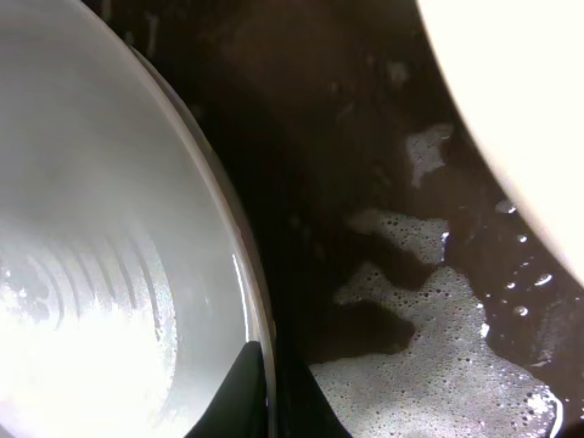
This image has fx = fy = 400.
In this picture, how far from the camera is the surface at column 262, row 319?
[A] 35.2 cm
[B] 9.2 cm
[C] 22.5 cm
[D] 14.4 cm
B
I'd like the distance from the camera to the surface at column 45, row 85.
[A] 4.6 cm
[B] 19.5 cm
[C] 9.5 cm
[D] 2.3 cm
C
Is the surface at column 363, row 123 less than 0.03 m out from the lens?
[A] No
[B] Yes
A
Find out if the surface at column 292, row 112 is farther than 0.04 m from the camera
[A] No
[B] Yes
B
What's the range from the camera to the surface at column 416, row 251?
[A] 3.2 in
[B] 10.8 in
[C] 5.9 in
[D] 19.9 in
A
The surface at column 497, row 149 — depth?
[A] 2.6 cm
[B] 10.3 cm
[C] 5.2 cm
C
